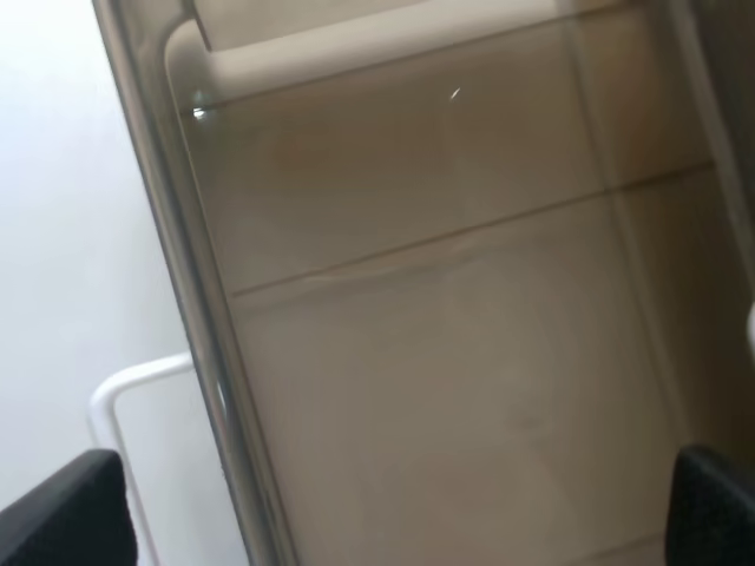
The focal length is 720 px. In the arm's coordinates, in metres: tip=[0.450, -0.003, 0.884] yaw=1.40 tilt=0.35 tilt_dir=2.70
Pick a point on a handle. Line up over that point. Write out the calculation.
Handle: at (111, 400)
Going straight down, the gripper lands at: (335, 341)
Error right in the picture ≈ -0.079 m
Error up in the picture ≈ -0.021 m
Picture right, in the arm's axes = (cos(yaw), sin(yaw)) = (cos(1.40), sin(1.40)) = (0.170, 0.985)
Picture up, in the arm's axes = (-sin(yaw), cos(yaw)) = (-0.985, 0.170)
Move = error right × picture right + error up × picture up = -0.079 × (0.170, 0.985) + (-0.021) × (-0.985, 0.170) = (0.007, -0.081) m
Goal = tip + move = (0.450, -0.003) + (0.007, -0.081) = (0.457, -0.084) m
Distance to move = √(0.007² + (-0.081)²) = 0.081 m
Lined up to begin with (within 0.02 m)? 0.081 ≥ 0.02, so no
